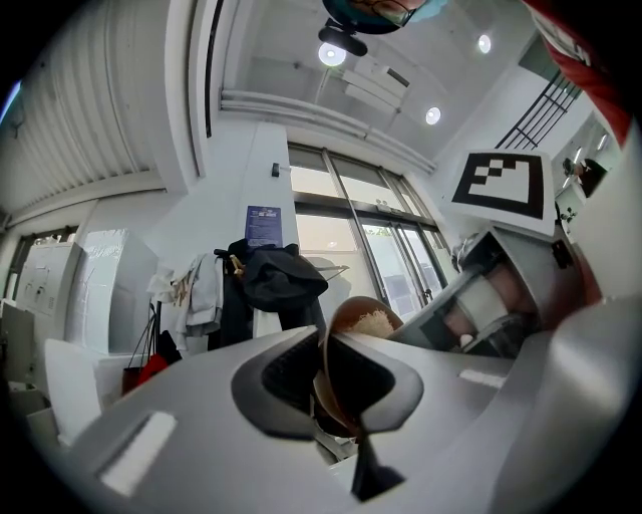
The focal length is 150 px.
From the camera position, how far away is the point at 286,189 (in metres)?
1.558

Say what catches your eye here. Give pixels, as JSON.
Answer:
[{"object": "loofah scrubber", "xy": [373, 324]}]

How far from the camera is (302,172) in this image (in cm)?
245.1

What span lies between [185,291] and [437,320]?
844 millimetres

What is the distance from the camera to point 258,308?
0.552m

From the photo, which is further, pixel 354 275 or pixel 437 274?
pixel 437 274

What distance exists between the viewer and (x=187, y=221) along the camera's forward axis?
101.6cm

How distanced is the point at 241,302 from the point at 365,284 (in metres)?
1.492

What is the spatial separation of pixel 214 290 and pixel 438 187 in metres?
6.215

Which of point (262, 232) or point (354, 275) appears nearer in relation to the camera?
point (262, 232)

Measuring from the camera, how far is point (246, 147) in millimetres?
1761

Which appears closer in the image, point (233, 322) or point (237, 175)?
point (233, 322)

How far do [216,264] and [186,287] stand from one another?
0.190 meters

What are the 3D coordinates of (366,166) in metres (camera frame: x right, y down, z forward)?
(1.283, -2.371, 3.613)

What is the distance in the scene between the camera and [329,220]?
2.132 metres

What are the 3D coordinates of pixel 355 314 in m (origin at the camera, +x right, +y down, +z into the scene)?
(0.035, 0.058, 0.136)

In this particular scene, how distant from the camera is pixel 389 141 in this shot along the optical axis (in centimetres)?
325.6

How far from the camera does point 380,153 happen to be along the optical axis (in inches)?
136.12
